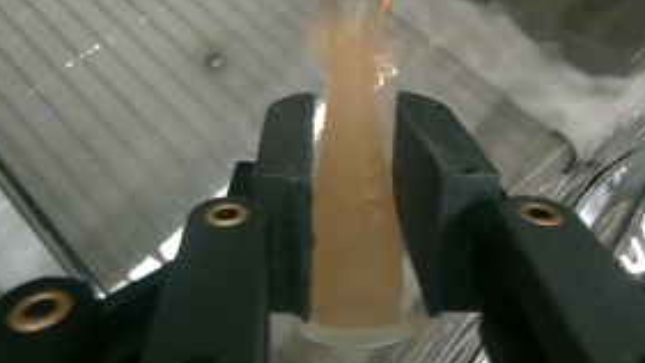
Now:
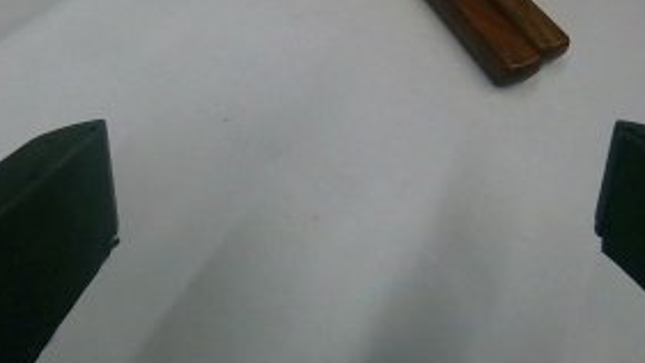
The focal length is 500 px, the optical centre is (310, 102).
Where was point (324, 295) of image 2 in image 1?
out of view
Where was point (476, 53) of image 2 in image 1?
out of view
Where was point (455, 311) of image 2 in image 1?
out of view
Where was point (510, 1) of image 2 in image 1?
out of view
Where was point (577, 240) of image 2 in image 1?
out of view
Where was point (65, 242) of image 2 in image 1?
on the gripper
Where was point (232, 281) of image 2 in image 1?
out of view
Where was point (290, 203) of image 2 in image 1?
out of view
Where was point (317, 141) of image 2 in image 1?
out of view
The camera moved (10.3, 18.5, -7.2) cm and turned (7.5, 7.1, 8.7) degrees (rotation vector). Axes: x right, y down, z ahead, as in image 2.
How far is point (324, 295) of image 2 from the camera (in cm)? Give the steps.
Same point in image 1: out of view, so can't triangulate
Estimated depth ≈ 12.4 cm
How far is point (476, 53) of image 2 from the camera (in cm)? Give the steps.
Same point in image 1: out of view, so can't triangulate
Estimated depth ≈ 17.5 cm
